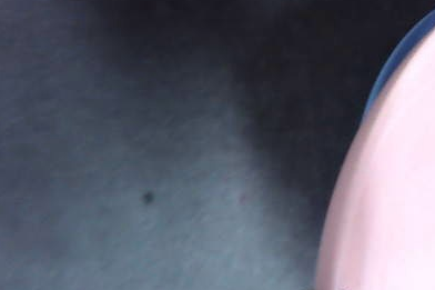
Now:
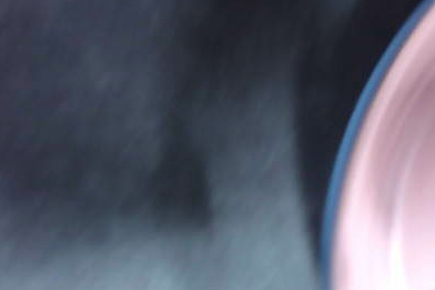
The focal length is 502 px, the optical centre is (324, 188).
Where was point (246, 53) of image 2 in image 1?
[315, 53]
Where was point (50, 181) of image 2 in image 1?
[207, 110]
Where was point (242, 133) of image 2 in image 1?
[309, 97]
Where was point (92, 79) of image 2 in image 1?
[235, 57]
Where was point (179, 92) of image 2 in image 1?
[278, 70]
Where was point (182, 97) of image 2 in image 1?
[279, 73]
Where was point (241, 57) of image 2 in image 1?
[312, 55]
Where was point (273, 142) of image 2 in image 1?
[326, 105]
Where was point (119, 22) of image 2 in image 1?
[252, 29]
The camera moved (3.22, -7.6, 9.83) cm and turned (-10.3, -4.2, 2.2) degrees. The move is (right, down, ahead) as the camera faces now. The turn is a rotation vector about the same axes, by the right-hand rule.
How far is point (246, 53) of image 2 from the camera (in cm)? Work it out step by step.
Match in image 1: (315, 53)
Lens distortion: small
Corrected for the turn = (315, 53) rotated by (10.3, 4.2, -2.2) degrees = (345, -50)
Parallax in y = -50 - 53 = -103 px
Pixels from centre = -50 - 188 = -238 px
Depth = (focal length × move down - pixels from centre × move ahead) / parallax = (502 × (-7.6) - (-238) × 9.83) / (-103) = (-3815.2 - (-2339.54)) / (-103) = -1475.66 / (-103) = 14.3 cm
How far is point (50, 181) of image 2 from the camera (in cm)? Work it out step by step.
Match in image 1: (207, 110)
Lens distortion: small
Corrected for the turn = (207, 110) rotated by (10.3, 4.2, -2.2) degrees = (236, 20)
Parallax in x = 236 - 50 = 186 px
Pixels from centre = 236 - 324 = -88 px
Depth = (focal length × move right - pixels from centre × move ahead) / parallax = (502 × 3.22 - (-88) × 9.83) / 186 = (1616.44 - (-865.04)) / 186 = 2481.48 / 186 = 13.3 cm
